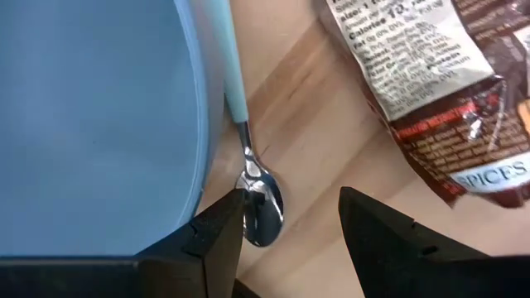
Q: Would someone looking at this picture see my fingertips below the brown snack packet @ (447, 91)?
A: Yes.
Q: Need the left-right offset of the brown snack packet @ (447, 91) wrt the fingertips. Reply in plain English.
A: Measured left/right from the fingertips, the brown snack packet @ (447, 91) sits 56 millimeters to the right.
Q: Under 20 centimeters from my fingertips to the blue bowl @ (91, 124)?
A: Yes
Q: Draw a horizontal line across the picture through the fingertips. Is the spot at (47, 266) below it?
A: Yes.
